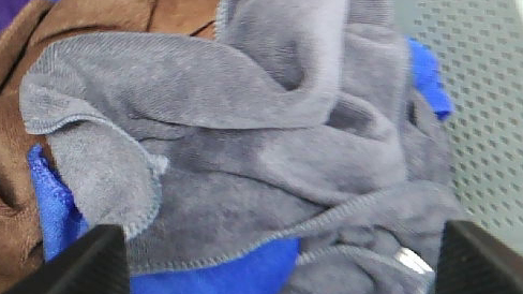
How big is the sideways gap from the hand to the towel at column 264, row 134, and which way? (in cm)
Answer:
Relative to the jaws, the side-to-side position of the towel at column 264, row 134 is 0.7 cm left.
how far is the small pale tag at column 412, row 261 off the gripper centerline, left or right? (in cm)
Answer:
The lateral offset of the small pale tag at column 412, row 261 from the gripper fingertips is 8.3 cm right.
Need the vertical delta between the gripper's pointing axis and the small pale tag at column 412, row 261 in tool coordinates. (in cm)
Answer:
The up/down move of the end effector in its own frame that lines it up with the small pale tag at column 412, row 261 is 12.3 cm down.
